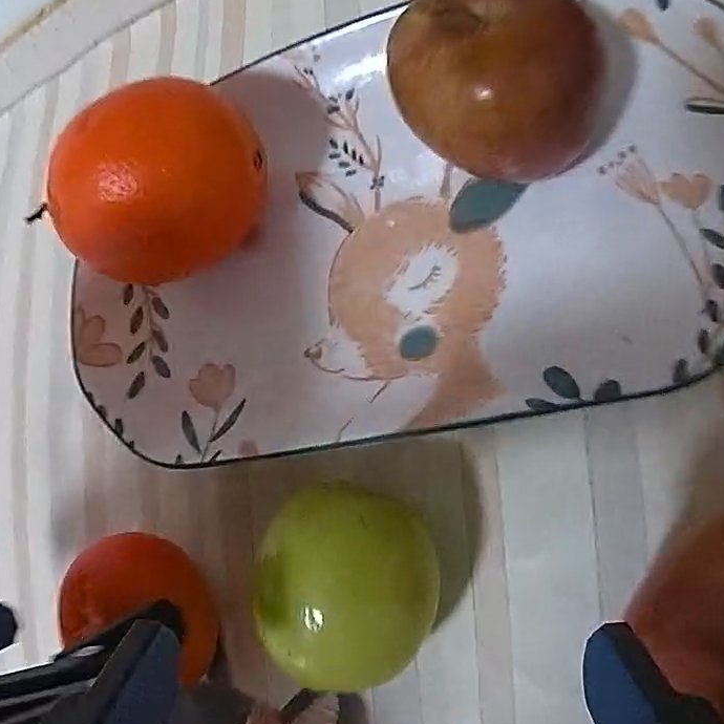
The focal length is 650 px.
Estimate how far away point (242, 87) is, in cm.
22.5
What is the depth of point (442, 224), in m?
0.205
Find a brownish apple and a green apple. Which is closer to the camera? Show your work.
Brownish apple: at (497, 62), depth ~ 14.2 cm
Green apple: at (345, 563), depth ~ 16.9 cm
Depths: 14.2 < 16.9
Closer to the camera: brownish apple
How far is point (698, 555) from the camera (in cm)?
13.4
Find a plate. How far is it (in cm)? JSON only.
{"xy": [398, 294], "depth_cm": 21.0}
